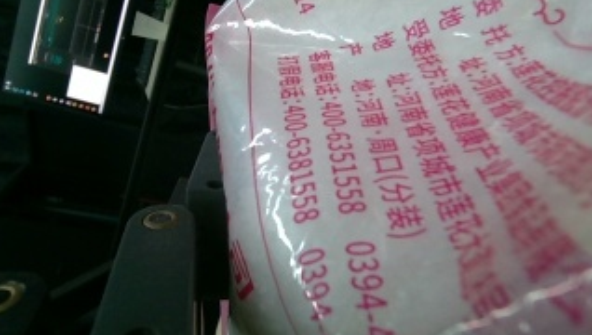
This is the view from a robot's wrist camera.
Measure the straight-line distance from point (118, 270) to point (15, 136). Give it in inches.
81.7

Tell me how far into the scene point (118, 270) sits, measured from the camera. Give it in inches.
2.4

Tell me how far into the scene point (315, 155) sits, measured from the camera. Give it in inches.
3.0

